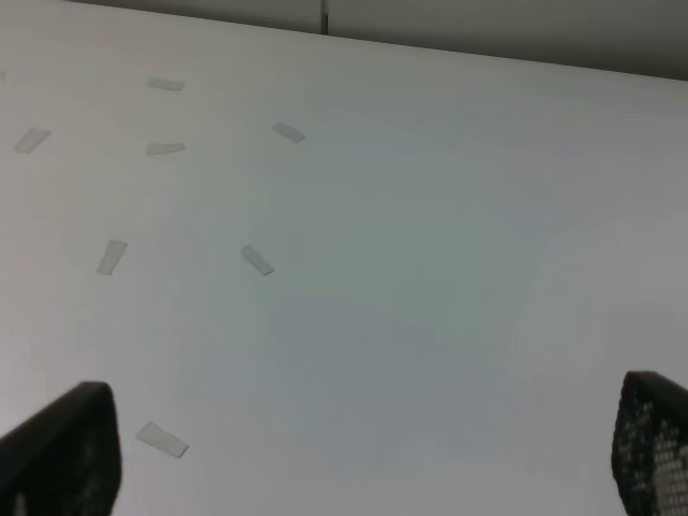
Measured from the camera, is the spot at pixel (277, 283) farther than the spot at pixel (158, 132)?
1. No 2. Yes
1.
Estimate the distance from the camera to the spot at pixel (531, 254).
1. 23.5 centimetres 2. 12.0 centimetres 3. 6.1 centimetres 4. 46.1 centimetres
4.
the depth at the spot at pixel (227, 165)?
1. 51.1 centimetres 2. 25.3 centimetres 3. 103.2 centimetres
1.
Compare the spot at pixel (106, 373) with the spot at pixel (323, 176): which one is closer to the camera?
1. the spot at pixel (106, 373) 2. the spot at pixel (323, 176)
1.
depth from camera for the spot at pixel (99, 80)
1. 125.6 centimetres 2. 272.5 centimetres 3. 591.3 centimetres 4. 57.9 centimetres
4.
